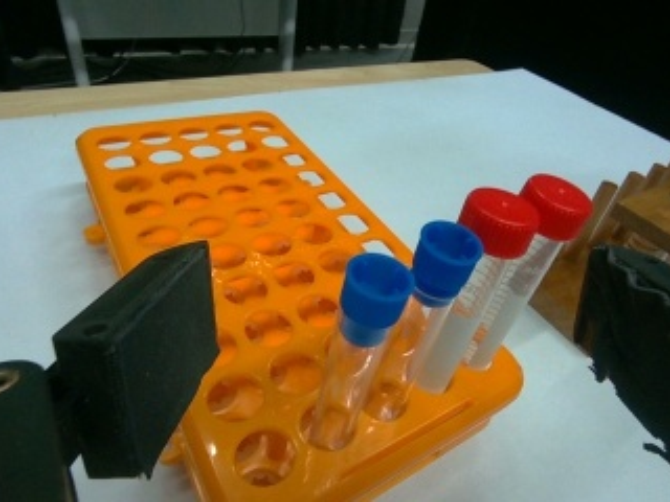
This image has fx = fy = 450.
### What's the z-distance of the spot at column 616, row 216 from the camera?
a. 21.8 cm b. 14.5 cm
a

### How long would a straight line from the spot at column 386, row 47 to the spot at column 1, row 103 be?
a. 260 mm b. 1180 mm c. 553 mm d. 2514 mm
d

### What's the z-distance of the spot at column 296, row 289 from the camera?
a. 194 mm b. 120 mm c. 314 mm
a

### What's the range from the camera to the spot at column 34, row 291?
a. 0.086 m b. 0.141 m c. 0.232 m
c

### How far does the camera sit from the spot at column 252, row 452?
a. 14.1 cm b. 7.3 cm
a

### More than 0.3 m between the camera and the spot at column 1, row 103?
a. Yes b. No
a

